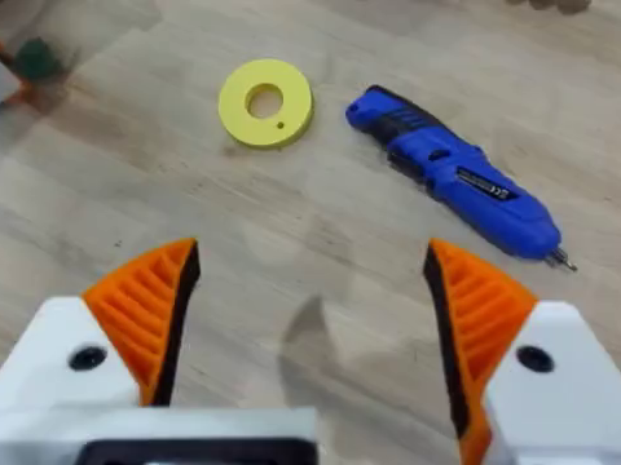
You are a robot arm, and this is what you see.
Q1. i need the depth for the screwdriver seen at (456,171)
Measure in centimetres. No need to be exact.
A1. 38 centimeters

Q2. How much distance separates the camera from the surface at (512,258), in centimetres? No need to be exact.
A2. 40 centimeters

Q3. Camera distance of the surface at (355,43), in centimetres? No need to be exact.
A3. 46 centimeters

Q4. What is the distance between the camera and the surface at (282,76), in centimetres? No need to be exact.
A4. 44 centimeters

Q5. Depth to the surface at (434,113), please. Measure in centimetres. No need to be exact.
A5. 44 centimeters

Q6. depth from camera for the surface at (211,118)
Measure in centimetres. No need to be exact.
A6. 46 centimeters

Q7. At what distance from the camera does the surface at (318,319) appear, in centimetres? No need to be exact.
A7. 41 centimeters

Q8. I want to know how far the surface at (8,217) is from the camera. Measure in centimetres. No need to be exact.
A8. 46 centimeters

